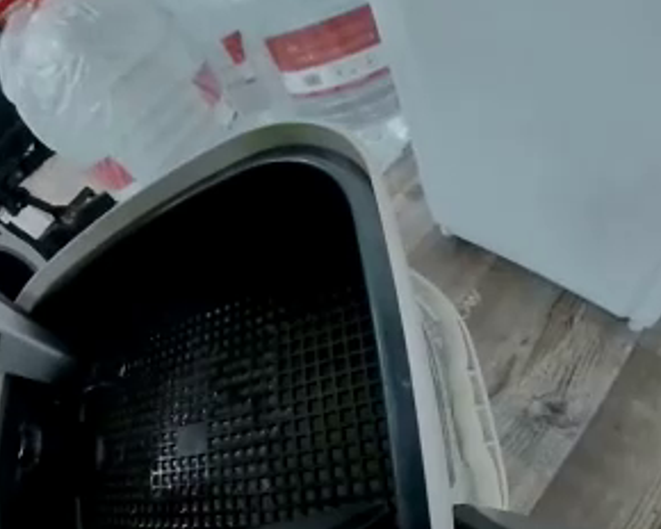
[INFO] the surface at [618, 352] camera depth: 281 mm.
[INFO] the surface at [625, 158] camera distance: 176 mm.
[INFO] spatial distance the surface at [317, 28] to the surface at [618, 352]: 535 mm.
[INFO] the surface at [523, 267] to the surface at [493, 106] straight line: 226 mm.
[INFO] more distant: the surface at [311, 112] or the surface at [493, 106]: The surface at [311, 112].
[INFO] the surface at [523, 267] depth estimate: 386 mm.
